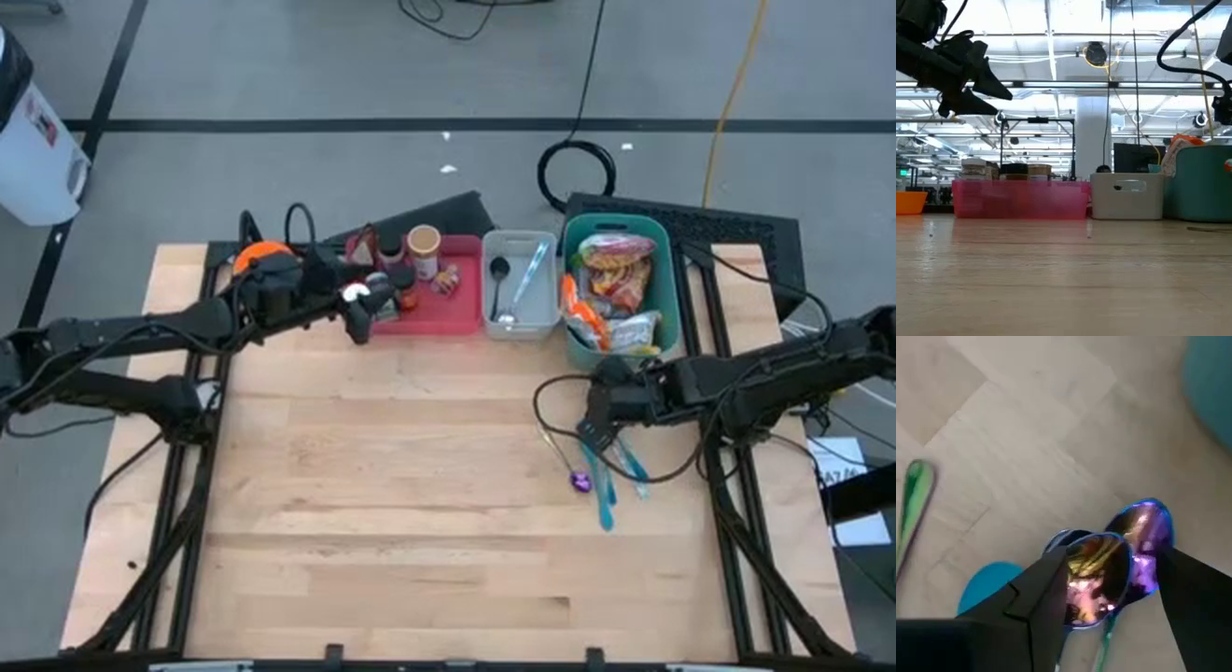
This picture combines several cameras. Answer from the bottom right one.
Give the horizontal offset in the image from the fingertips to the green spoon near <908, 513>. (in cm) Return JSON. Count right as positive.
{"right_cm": -9.8}
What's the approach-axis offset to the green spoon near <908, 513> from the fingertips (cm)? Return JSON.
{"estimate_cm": 4.3}
